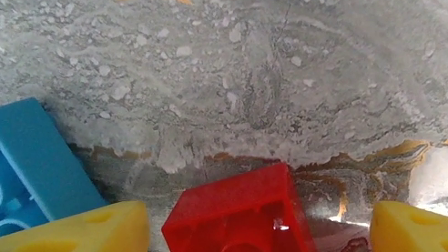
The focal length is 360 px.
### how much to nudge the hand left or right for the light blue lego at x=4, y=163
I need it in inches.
left: 2.5

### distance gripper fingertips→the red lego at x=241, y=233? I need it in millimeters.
7

